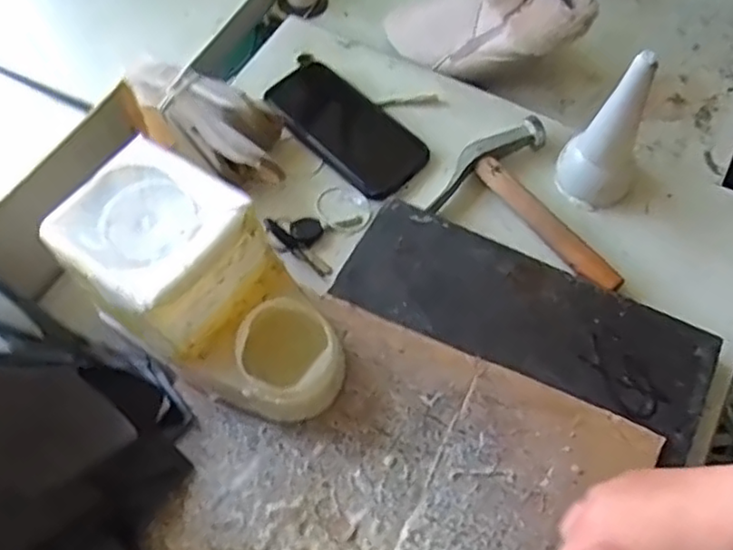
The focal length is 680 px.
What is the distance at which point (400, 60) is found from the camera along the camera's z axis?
0.711 meters

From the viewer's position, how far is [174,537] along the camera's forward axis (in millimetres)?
461

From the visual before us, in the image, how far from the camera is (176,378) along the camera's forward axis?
519 millimetres

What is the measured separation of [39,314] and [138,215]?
0.126 meters

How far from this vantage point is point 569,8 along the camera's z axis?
59.7 cm

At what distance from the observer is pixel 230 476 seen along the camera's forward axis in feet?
1.584

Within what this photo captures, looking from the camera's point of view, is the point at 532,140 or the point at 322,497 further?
the point at 532,140

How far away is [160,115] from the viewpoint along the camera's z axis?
0.616 metres

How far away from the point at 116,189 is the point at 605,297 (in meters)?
0.383

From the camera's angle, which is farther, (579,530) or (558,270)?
(558,270)

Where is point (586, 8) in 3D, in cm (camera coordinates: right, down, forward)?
(19.1, -23.2, 58.9)

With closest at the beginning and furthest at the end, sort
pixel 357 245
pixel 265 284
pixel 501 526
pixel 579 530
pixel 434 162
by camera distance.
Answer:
pixel 579 530, pixel 501 526, pixel 265 284, pixel 357 245, pixel 434 162

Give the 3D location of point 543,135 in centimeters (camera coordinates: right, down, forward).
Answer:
(16.3, -12.8, 62.1)

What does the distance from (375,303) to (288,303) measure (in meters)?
0.087

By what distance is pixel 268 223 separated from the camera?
1.942ft

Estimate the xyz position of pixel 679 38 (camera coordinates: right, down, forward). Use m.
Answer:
(0.339, -0.256, 0.733)

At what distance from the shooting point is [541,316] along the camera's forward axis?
0.540 metres

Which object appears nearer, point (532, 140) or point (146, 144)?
point (146, 144)

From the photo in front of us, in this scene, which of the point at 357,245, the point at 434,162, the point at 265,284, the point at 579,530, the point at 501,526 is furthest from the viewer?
the point at 434,162

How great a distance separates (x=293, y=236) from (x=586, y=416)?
0.286 m

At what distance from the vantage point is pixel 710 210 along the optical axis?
0.602 meters

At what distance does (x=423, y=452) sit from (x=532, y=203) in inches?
9.75

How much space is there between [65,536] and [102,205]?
0.717ft
